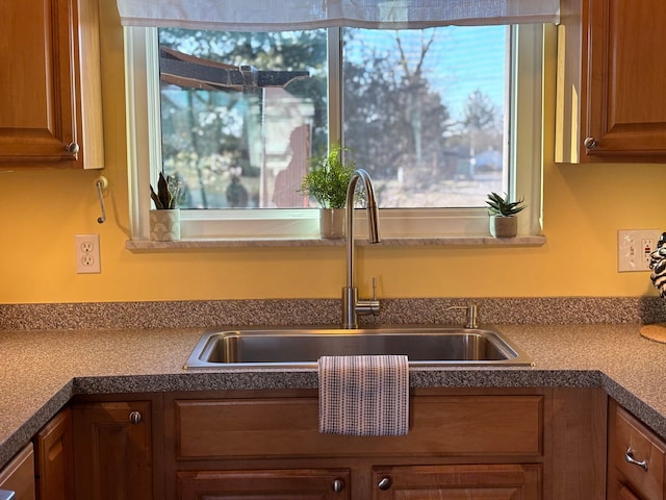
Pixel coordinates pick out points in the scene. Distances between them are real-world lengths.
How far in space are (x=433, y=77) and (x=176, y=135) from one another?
2.65ft

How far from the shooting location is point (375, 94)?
2.40 m

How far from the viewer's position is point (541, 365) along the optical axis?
1.82 meters

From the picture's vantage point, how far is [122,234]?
2281 mm

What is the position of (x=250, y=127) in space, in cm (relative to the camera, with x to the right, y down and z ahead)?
(-25, -38, 241)

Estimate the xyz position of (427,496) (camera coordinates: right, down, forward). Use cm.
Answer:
(22, 57, 181)

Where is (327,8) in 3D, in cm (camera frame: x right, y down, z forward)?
(-2, -68, 221)

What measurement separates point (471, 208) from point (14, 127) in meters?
1.32

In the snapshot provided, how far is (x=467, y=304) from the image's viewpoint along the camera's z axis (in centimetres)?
230

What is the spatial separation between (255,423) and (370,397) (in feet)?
0.90

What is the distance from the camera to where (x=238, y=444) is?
180 centimetres

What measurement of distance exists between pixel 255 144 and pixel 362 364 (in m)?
0.91

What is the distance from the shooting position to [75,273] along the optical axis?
7.48ft

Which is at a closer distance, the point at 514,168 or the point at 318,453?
the point at 318,453

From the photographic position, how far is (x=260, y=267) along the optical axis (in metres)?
2.30

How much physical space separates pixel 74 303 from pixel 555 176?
4.76ft

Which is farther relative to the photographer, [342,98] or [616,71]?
[342,98]

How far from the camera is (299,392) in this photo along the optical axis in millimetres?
1806

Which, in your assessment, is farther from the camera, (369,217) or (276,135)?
(276,135)

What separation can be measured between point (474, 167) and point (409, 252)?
352mm

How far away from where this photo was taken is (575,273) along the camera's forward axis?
232cm
